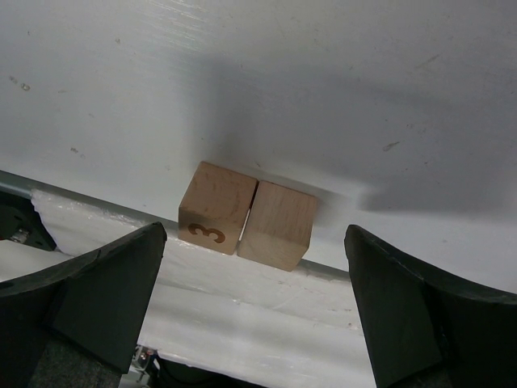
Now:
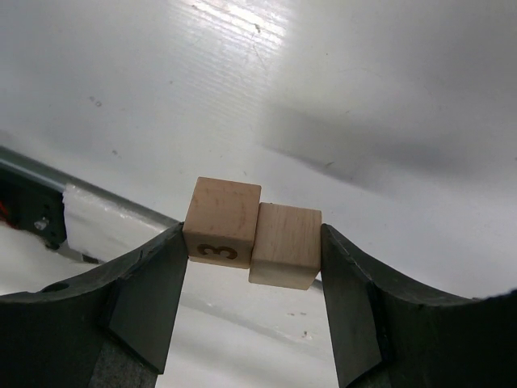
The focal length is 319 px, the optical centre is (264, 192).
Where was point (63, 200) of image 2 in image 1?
[35, 209]
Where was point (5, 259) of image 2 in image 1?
[8, 261]
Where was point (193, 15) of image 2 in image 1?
out of view
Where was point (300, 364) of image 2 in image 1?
[342, 342]
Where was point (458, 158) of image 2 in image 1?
out of view
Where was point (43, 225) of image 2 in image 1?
[21, 237]
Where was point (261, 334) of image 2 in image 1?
[297, 319]
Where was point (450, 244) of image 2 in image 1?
out of view
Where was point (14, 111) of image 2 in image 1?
out of view
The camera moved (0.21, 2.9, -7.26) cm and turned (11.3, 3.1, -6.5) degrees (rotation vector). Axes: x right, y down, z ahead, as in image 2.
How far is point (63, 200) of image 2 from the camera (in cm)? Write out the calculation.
Match in image 1: (35, 209)
Lens distortion: small
With the camera's turn undone = (35, 209) rotated by (-11.3, -3.1, 6.5) degrees = (-2, 246)
Disparity in x = -2 − 63 = -65 px
Pixels from centre = -2 − 264 = -266 px
Depth = (focal length × move right − pixels from centre × move ahead) ÷ disparity = (319 × 0.21 − (-266) × (-7.26)) ÷ (-65) = (66.99 − 1931.16) ÷ (-65) = -1864.17 ÷ (-65) = 28.7 cm
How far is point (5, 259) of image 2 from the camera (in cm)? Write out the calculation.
Match in image 1: (8, 261)
Lens distortion: small
With the camera's turn undone = (8, 261) rotated by (-11.3, -3.1, 6.5) degrees = (-49, 301)
Disparity in x = -49 − 5 = -54 px
Pixels from centre = -49 − 264 = -313 px
Depth = (focal length × move right − pixels from centre × move ahead) ÷ disparity = (319 × 0.21 − (-313) × (-7.26)) ÷ (-54) = (66.99 − 2272.38) ÷ (-54) = -2205.39 ÷ (-54) = 40.8 cm
